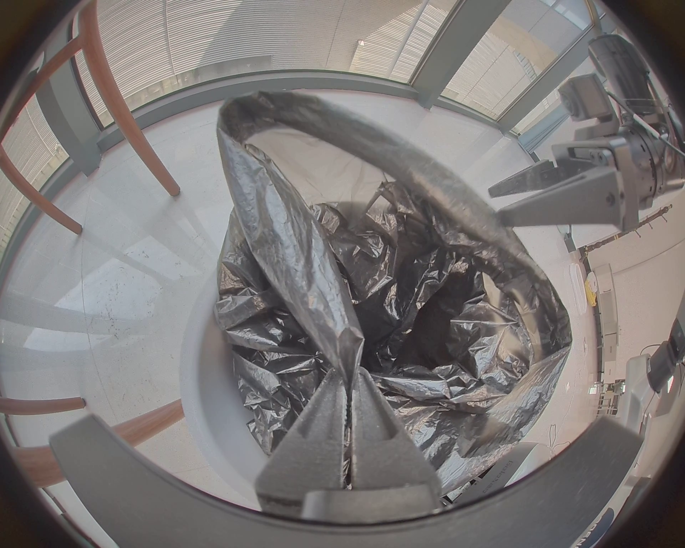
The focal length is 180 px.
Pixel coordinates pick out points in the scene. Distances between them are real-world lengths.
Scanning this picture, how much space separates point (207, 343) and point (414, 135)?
35.22 inches

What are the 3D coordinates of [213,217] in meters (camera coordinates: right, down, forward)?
(-0.261, -0.116, 0.323)

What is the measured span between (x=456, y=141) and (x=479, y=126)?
72.9cm

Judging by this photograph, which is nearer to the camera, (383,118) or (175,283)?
(175,283)

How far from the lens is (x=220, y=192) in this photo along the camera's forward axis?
33.8 cm

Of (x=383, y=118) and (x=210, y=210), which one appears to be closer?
(x=210, y=210)

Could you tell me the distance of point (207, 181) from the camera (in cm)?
33.5

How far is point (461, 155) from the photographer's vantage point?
658 millimetres

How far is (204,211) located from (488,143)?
159.7 cm

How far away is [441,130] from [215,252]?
104.0 centimetres

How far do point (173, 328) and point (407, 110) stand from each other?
3.691 ft

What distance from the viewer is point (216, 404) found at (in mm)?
238

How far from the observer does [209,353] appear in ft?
0.857

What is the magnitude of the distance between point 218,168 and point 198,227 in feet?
0.527

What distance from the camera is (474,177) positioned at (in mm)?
632

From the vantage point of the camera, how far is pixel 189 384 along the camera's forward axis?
234mm

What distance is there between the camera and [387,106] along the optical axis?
0.615 m

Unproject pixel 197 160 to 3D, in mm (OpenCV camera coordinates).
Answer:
(-358, -283, 340)

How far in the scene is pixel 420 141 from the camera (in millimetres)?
590

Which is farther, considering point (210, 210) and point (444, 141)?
point (444, 141)

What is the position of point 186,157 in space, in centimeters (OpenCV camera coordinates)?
(-40.0, -30.1, 33.7)
